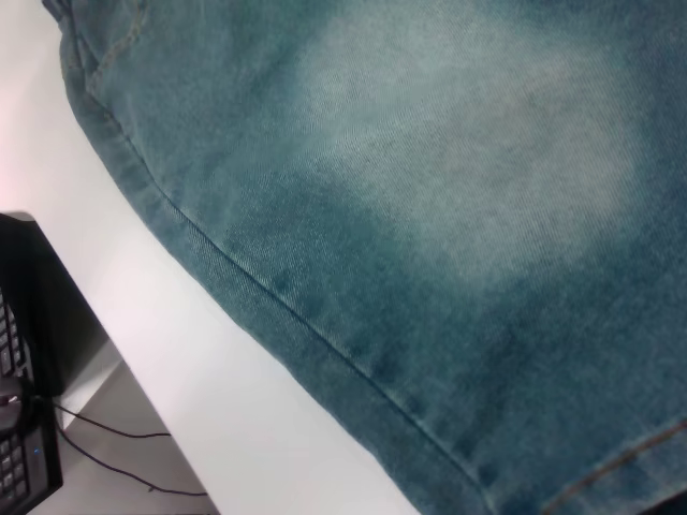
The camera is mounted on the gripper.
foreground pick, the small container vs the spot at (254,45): Can't see any small container.
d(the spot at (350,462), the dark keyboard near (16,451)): 0.55m.
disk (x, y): No disk visible.
